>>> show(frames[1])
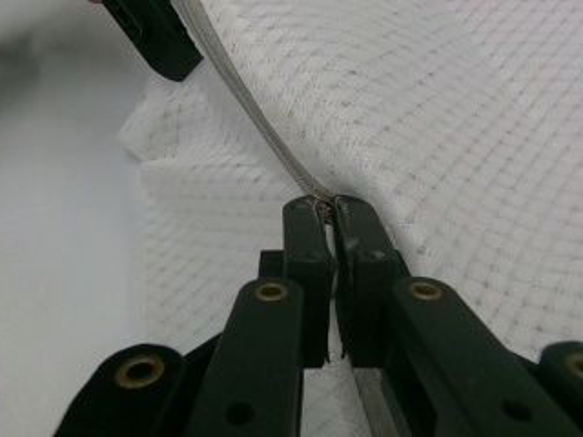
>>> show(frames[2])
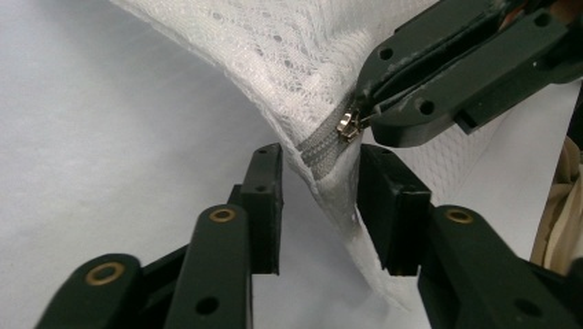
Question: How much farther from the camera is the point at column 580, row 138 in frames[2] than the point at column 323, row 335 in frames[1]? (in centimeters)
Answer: 20.0 cm

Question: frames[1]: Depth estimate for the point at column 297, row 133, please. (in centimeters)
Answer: 10.0 cm

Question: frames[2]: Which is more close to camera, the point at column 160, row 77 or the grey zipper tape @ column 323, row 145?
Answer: the grey zipper tape @ column 323, row 145

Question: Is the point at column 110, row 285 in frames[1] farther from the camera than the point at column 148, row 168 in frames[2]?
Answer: yes

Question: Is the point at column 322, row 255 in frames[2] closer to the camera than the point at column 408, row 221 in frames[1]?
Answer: no

